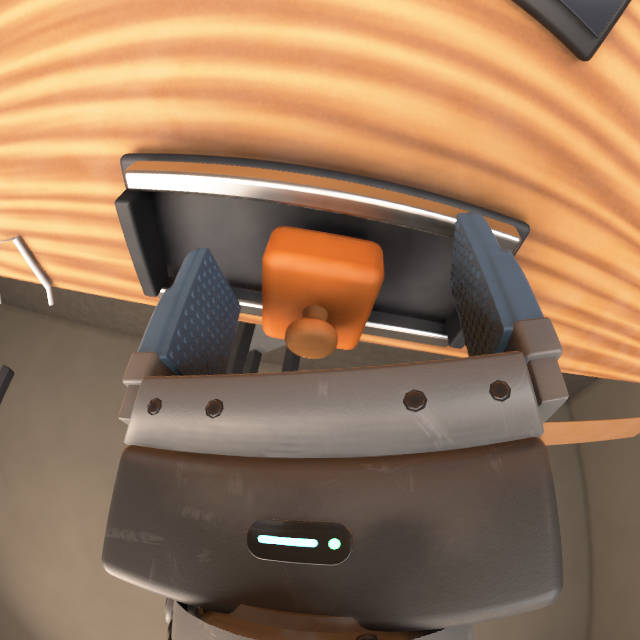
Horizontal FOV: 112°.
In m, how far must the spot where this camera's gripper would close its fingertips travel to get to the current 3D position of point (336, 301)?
0.02

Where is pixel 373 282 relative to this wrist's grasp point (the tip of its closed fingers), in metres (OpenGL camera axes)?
(0.015, -0.008, 0.002)

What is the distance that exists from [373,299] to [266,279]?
45 millimetres

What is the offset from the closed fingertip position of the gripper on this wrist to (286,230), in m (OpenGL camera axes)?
(-0.020, 0.015, -0.004)

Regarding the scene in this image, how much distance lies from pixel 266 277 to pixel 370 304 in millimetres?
45

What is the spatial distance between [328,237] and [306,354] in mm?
50

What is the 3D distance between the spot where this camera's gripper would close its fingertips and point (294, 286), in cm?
1.9

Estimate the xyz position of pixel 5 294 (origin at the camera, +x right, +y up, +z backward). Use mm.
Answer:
(-2246, 182, -1576)

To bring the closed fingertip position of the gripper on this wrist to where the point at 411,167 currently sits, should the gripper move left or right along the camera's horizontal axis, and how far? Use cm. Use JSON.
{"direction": "right", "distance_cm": 3.8}

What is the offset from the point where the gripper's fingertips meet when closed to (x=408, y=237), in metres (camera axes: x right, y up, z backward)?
(0.039, 0.019, -0.029)

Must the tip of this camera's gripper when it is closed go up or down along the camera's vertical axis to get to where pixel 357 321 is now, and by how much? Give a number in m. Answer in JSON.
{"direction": "down", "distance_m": 0.023}

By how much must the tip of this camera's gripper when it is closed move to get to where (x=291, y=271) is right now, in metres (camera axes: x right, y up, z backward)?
(-0.017, -0.004, 0.003)

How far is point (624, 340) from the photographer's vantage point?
0.21 metres

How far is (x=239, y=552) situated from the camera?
48mm

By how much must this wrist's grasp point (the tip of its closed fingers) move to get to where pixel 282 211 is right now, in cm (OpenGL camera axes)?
(-2.4, 3.1, -2.6)

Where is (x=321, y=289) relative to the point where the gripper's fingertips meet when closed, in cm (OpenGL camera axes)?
(-0.5, -1.0, -0.3)

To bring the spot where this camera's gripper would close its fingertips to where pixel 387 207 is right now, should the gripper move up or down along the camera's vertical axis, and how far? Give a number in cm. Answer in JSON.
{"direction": "up", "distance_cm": 2.4}

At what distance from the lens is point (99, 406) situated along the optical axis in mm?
1434

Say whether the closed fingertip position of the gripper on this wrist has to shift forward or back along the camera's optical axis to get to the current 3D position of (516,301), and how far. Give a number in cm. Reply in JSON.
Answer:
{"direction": "back", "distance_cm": 5.2}

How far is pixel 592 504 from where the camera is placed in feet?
4.34
